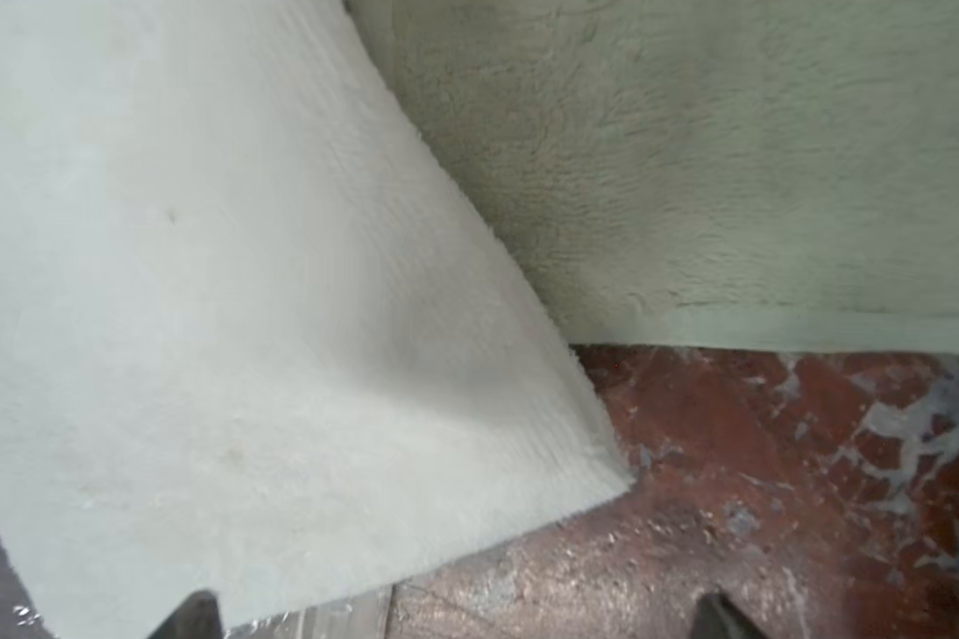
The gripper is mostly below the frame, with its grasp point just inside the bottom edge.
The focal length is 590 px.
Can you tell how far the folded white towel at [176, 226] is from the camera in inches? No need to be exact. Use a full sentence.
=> Relative to the camera, the folded white towel sits at a depth of 5 inches.
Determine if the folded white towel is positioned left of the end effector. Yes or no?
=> yes
